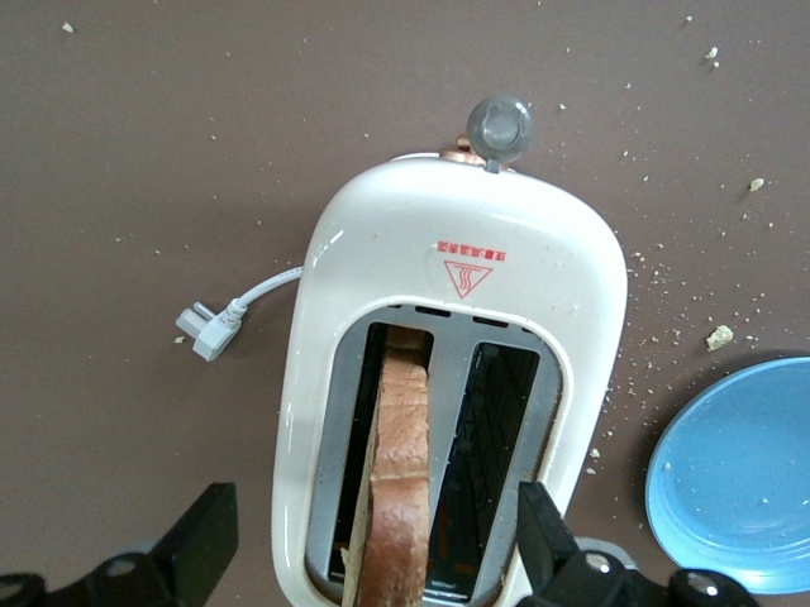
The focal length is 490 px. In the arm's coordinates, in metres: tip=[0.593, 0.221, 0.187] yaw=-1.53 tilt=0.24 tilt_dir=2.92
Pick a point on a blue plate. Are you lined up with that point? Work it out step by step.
Blue plate: pixel (729, 467)
Where the gripper would land: (378, 494)
Offset right in the image ≈ 0.238 m
Offset up in the image ≈ -0.123 m, ignoring height (the point only appears above the landing spot because of the viewpoint)
Image right, in the arm's axes = (cos(yaw), sin(yaw)) = (cos(-1.53), sin(-1.53)) = (0.041, -0.999)
Image up, in the arm's axes = (-sin(yaw), cos(yaw)) = (0.999, 0.041)
Move = offset right × image right + offset up × image up = 0.238 × (0.041, -0.999) + (-0.123) × (0.999, 0.041) = (-0.113, -0.243) m
Target = tip + move = (0.593, 0.221) + (-0.113, -0.243) = (0.480, -0.022) m
Distance to move = √((-0.113)² + (-0.243)²) = 0.268 m
Lined up (within 0.02 m)? 0.268 ≥ 0.02, so no
